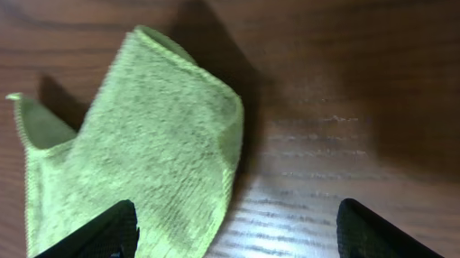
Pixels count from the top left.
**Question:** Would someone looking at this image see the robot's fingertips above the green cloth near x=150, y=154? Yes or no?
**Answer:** no

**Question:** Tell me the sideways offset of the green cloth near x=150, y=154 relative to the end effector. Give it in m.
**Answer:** 0.038 left

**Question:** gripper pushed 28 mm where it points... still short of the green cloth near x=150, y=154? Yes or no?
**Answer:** yes

